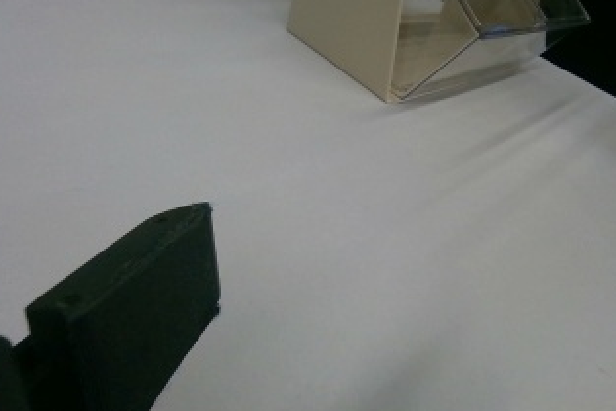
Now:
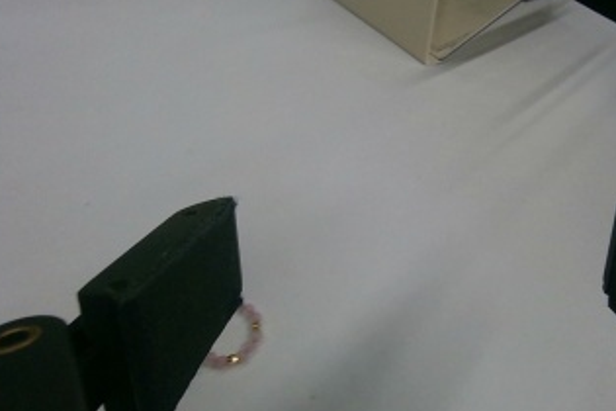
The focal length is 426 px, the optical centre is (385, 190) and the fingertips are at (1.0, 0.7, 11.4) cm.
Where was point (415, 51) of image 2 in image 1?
[376, 89]
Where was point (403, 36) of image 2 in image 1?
[365, 73]
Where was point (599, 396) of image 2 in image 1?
out of view
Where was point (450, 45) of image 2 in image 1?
[412, 85]
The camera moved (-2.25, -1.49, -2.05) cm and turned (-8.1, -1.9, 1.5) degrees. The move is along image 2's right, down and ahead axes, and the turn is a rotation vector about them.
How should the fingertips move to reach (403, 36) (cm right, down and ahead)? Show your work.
Match in image 1: (365, 73)
Lens distortion: small
With the camera's turn undone = (365, 73) rotated by (8.1, 1.9, -1.5) degrees = (374, 6)
Parallax in y = 6 - 36 = -30 px
Pixels from centre = 6 - 190 = -184 px
Depth = (focal length × move down - pixels from centre × move ahead) / parallax = (426 × (-1.49) - (-184) × (-2.05)) / (-30) = (-634.74 - 377.2) / (-30) = -1011.94 / (-30) = 33.7 cm
Right of the camera = (x - centre x) × depth / focal length = (403 - 385) × 33.7 / 426 = 1.4 cm
Down from the camera = (y - centre y) × depth / focal length = (36 - 190) × 33.7 / 426 = -12.2 cm
From the fingertips = (right, down, depth) - fingertips = (1.4, -12.2, 33.7) - (1.0, 0.7, 11.4) = (0.4, -12.9, 22.3) cm
Is that point where the fingertips would close? no
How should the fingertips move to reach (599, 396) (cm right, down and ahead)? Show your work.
Match in image 1: out of view, so can't triangulate
Depth ≈ 19.4 cm
Right of the camera = (x - centre x) × depth / focal length = (599 - 385) × 19.4 / 426 = 9.7 cm
Down from the camera = (y - centre y) × depth / focal length = (396 - 190) × 19.4 / 426 = 9.4 cm
From the fingertips = (right, down, depth) - fingertips = (9.7, 9.4, 19.4) - (1.0, 0.7, 11.4) = (8.7, 8.7, 8.0) cm
Is that point where the fingertips would close? no
